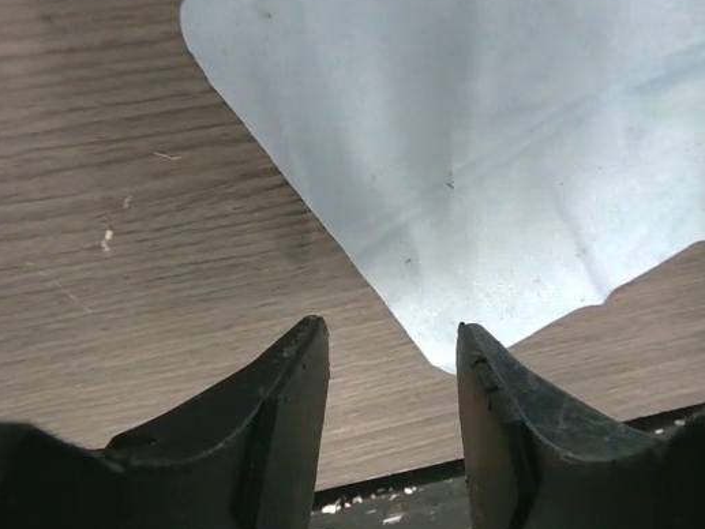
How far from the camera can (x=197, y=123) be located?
5.25 inches

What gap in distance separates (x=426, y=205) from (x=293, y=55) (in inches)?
1.98

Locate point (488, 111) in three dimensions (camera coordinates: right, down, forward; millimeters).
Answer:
(33, -37, 142)

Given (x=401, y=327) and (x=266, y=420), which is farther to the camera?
(x=401, y=327)

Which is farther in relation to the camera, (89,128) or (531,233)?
(531,233)

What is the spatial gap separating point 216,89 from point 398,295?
0.244 feet

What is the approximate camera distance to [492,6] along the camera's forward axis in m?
0.13

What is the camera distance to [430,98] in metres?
0.14

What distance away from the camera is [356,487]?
219 millimetres

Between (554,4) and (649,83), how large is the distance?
0.04m

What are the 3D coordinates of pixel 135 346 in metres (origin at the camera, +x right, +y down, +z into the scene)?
(-0.059, 0.023, 0.165)

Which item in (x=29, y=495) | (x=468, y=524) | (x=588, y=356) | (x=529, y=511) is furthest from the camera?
(x=468, y=524)

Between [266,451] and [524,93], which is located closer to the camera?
[266,451]

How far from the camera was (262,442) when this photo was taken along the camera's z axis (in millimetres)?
81

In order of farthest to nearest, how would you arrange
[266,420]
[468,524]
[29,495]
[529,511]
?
[468,524]
[266,420]
[529,511]
[29,495]

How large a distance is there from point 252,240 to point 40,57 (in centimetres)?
5.9

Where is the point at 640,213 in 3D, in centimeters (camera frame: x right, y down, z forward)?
(8.4, -1.5, 16.6)

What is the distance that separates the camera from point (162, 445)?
0.07 metres

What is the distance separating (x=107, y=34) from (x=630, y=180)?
0.439 feet

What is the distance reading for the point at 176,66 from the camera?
126mm

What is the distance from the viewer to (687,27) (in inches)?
5.38

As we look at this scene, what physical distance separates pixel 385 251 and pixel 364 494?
0.359ft

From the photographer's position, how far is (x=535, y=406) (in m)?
0.09
